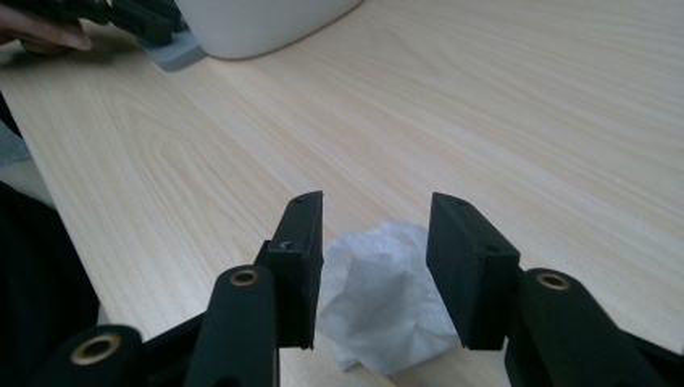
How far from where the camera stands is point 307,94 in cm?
24.2

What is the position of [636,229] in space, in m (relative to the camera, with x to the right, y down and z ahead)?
(0.135, 0.016, 0.159)

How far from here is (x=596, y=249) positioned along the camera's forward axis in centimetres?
15.6

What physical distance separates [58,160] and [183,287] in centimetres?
14.8

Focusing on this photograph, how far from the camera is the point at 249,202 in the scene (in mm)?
194

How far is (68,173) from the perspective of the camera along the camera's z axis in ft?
0.740

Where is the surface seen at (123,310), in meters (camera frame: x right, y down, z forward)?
(-0.104, 0.055, 0.166)

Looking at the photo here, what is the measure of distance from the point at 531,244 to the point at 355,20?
8.82 inches

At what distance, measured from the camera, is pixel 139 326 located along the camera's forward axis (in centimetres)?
16.1

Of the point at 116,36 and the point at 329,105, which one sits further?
the point at 116,36

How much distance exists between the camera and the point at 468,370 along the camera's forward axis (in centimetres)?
13.5

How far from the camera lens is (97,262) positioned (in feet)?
0.602

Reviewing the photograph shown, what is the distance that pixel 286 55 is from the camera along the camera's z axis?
27.2 centimetres

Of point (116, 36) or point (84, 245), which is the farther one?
point (116, 36)

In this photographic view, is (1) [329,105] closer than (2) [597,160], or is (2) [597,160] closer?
(2) [597,160]

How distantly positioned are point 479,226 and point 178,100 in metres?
0.244

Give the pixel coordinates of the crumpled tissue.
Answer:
(387, 303)
